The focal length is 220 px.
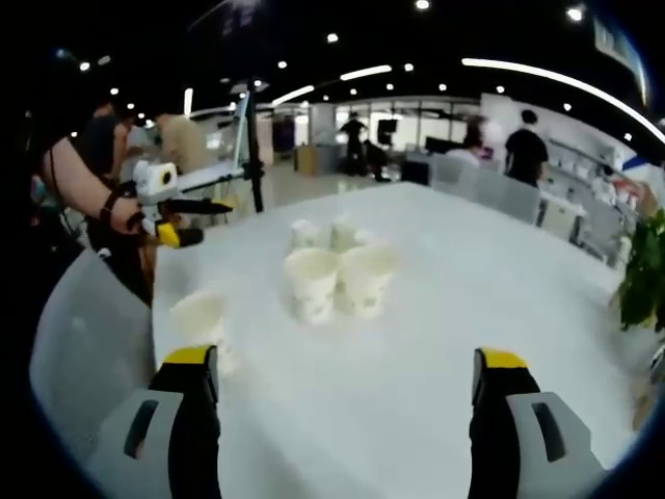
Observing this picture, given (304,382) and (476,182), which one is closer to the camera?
(304,382)

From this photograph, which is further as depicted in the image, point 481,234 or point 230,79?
point 230,79

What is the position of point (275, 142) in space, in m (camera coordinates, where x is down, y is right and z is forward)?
(-2.904, -1.783, 5.134)

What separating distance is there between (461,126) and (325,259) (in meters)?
5.528

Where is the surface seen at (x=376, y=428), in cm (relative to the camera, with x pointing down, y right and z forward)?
(17.9, 3.4, 16.9)

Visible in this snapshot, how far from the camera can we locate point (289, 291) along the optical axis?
0.359 meters

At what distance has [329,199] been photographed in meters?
0.841

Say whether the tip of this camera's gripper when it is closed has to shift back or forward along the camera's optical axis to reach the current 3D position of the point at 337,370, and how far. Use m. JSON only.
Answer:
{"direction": "forward", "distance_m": 0.107}

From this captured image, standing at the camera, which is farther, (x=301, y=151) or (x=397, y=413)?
(x=301, y=151)

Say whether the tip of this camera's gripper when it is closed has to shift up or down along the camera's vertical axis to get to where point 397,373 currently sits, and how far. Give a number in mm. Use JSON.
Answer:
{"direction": "down", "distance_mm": 89}

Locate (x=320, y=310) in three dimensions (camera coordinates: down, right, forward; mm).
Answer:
(77, -30, 286)

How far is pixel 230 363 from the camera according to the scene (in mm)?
227

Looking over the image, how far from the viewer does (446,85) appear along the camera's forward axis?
11.756 feet

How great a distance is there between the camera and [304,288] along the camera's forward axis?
0.861 ft

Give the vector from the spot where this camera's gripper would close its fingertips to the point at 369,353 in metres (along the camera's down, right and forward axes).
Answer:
(0.073, 0.022, 0.129)

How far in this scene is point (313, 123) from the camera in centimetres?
498.3

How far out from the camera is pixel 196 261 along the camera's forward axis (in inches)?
16.96

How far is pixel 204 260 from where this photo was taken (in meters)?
0.437

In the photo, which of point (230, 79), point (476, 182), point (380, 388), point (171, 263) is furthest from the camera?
point (230, 79)

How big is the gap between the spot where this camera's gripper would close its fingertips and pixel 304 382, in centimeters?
14.1

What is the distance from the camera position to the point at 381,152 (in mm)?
4748

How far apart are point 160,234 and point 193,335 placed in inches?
6.81

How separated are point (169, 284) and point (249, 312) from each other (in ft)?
0.729

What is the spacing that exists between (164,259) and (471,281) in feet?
2.374

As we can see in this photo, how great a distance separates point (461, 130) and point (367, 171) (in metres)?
2.579

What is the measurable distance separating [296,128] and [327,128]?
0.816 m

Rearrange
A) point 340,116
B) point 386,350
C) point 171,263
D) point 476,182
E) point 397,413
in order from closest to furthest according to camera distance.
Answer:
point 397,413 < point 386,350 < point 171,263 < point 476,182 < point 340,116
